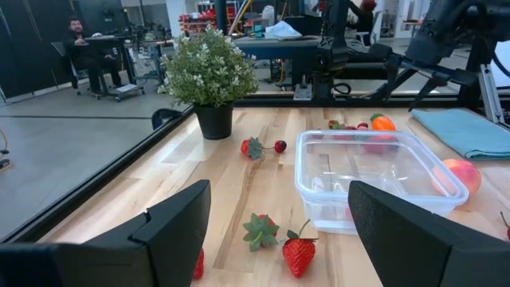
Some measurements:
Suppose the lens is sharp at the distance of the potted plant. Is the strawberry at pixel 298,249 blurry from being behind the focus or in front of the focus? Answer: in front of the focus
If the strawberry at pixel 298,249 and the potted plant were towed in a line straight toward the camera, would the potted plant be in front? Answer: no
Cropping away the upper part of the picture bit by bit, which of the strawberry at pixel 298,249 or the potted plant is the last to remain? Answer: the strawberry
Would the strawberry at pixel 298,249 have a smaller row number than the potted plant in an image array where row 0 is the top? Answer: no
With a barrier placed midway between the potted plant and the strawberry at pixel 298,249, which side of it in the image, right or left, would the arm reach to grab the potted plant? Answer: left
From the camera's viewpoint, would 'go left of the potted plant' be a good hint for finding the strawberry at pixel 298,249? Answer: no
